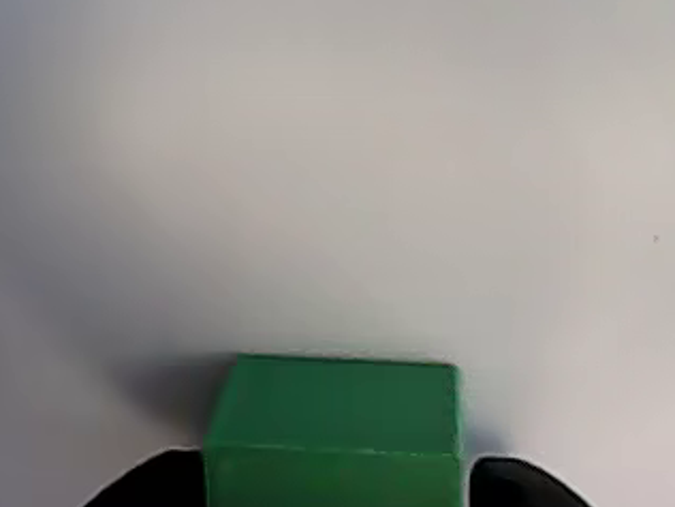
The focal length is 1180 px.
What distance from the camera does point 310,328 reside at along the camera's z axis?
118mm

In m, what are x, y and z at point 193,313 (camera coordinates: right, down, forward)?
(-0.015, 0.006, 0.119)

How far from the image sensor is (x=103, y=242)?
118mm

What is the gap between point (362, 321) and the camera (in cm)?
11.7

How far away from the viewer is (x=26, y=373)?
0.400 feet

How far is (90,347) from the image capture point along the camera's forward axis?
0.120 metres

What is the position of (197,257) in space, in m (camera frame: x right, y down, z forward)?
(-0.014, 0.000, 0.117)

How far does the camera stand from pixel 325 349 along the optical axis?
118 mm

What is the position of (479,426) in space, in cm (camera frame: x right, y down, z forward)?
(1.5, 1.8, 11.9)

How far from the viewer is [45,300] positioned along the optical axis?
0.120 m

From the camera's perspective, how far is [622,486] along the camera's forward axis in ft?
0.391

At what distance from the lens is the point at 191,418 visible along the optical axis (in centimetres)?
12.1
